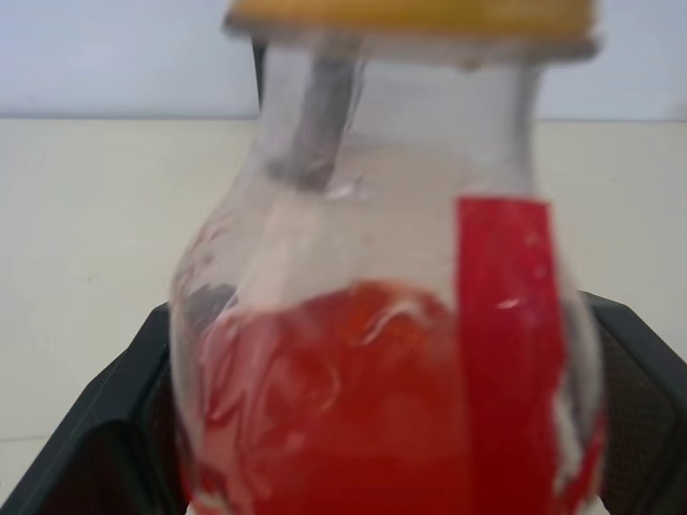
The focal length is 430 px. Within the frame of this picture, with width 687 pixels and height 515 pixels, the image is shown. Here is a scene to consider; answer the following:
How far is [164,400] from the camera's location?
0.07 metres

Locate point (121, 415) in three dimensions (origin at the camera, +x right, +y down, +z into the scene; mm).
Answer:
(-31, 22, 58)

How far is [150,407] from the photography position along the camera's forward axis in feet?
0.20

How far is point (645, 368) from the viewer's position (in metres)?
0.06

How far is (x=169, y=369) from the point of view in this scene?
6.8cm

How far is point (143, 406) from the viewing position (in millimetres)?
61

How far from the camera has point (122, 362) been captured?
0.07 meters

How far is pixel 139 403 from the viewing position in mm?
60

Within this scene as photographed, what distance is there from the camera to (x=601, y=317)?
74mm

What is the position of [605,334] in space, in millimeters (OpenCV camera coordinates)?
(45, 13, 72)

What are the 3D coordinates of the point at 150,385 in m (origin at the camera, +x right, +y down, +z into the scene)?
(-0.029, 0.019, 0.063)

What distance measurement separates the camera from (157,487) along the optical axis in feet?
0.21
